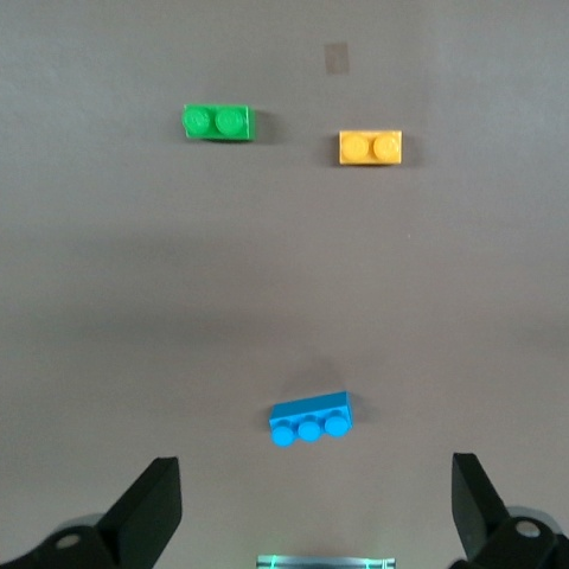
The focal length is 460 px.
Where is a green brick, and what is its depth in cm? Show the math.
Position in the image: (205, 121)
Edge pixels: (183, 122), (254, 122)
Apparent size = 254 - 183 = 71 px
True size ~ 6.8 cm
Distance = focal length * true size / apparent size = 460 * 6.8 / 71 = 44.1 cm
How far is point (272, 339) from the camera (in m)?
0.555
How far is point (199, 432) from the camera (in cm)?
58.8
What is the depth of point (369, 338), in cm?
55.5
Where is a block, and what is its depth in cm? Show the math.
Position in the image: (302, 420)
Edge pixels: (271, 427), (351, 412)
Apparent size = sqrt((351 - 271)**2 + (427 - 412)**2) = 81 px
True size ~ 9.6 cm
Distance = focal length * true size / apparent size = 460 * 9.6 / 81 = 54.5 cm
